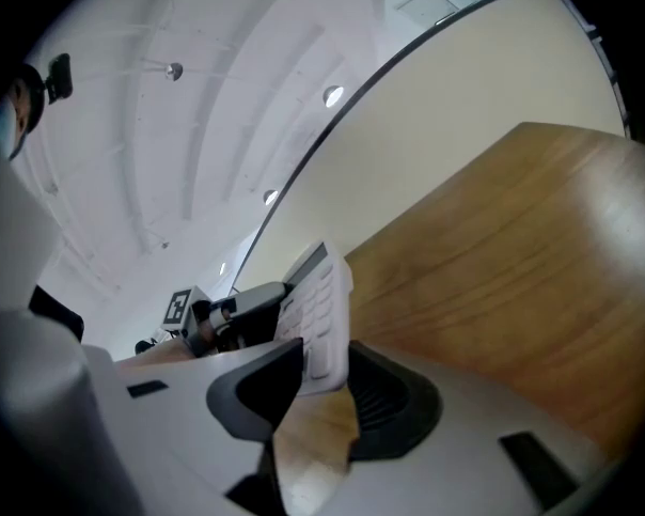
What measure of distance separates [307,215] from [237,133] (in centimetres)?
390.1

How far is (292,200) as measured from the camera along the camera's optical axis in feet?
1.412

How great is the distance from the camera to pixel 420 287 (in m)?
0.188

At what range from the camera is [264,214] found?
5258 millimetres

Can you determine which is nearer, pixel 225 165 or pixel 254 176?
pixel 225 165

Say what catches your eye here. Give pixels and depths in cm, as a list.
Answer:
- calculator (316,312): 12.1 cm

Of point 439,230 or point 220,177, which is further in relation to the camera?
point 220,177

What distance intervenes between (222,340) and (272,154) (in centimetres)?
514.5

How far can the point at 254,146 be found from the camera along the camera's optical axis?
3.427 m

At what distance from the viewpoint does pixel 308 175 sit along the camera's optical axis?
1.232 feet

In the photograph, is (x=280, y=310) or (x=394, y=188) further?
(x=394, y=188)

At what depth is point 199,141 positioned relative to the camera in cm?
221.9

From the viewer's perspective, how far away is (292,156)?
4.508 meters

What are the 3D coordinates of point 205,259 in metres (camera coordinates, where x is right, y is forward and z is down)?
(-3.448, 4.183, 0.028)

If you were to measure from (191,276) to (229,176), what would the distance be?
118.85 inches

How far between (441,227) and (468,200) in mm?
65

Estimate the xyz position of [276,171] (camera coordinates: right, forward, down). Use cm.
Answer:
(-146.5, 462.1, -271.2)

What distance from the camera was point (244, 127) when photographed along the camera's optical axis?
108.51 inches
